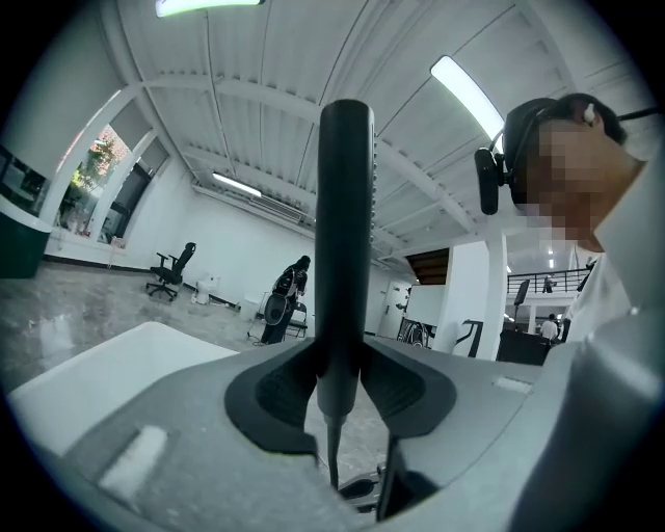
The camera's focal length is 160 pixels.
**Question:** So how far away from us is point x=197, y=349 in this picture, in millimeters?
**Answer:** 712 mm from the camera.

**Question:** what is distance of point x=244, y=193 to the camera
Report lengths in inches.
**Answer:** Approximately 136.9 in.

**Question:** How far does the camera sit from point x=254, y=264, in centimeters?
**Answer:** About 379.4 cm.

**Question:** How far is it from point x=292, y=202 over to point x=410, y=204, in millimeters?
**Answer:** I get 2584 mm.

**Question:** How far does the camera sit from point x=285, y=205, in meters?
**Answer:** Approximately 3.393 m.

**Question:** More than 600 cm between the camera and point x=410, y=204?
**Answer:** no

